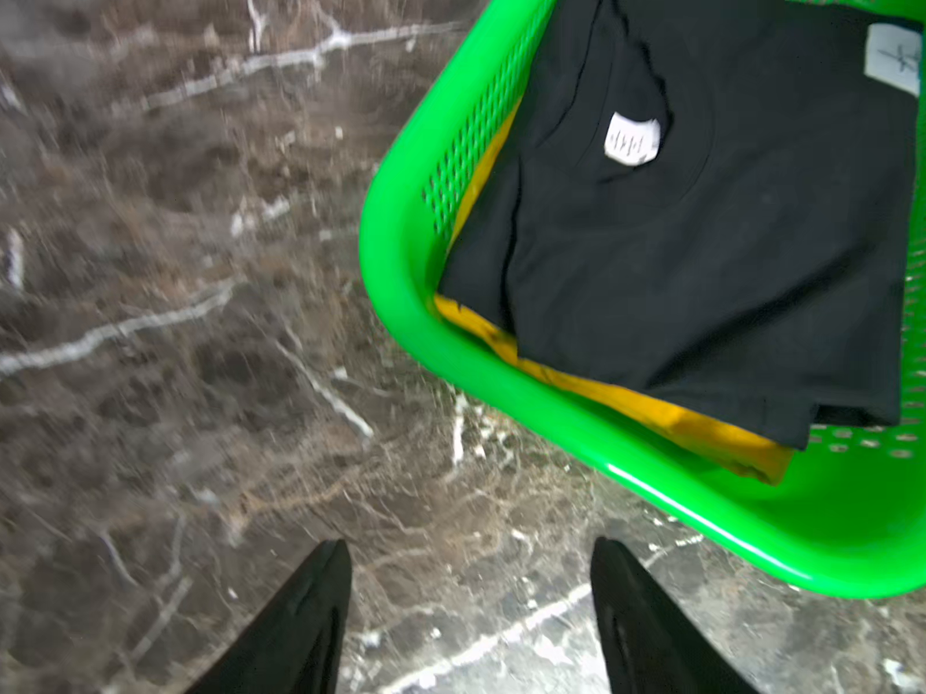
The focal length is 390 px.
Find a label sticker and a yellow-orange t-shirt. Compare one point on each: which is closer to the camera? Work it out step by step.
Label sticker: at (894, 56), depth ~ 22.9 cm
Yellow-orange t-shirt: at (706, 426), depth ~ 19.8 cm
Comparison: 19.8 < 22.9
Answer: yellow-orange t-shirt
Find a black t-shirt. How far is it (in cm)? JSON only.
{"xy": [706, 241], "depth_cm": 20.8}
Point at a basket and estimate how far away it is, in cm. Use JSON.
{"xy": [616, 464], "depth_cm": 14.4}
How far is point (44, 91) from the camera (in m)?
0.309
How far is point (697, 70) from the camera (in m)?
0.231
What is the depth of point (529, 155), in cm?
21.1
